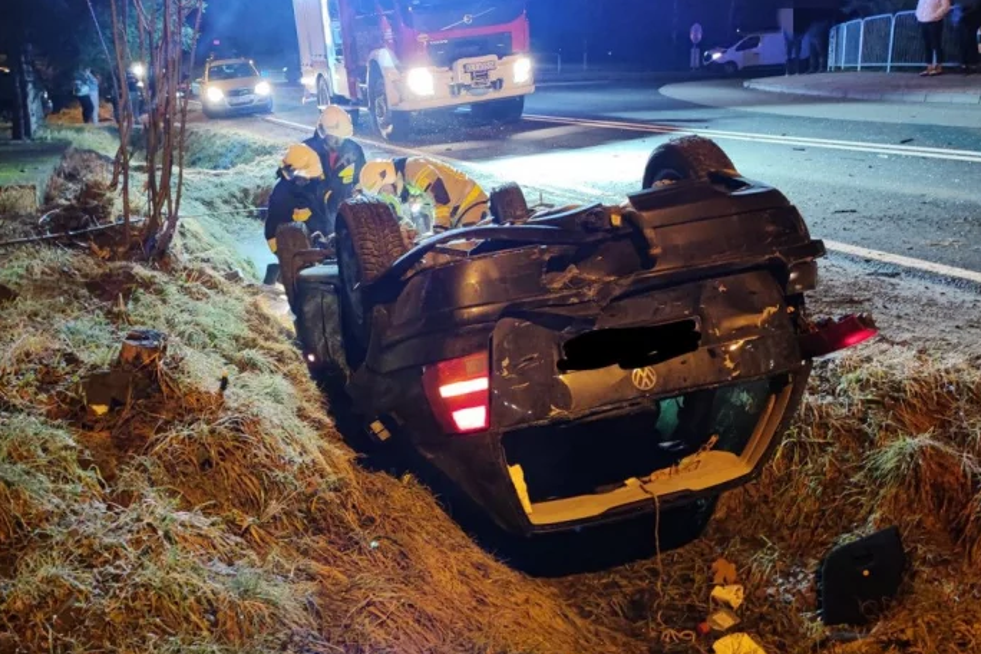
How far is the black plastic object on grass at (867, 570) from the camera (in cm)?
300.8
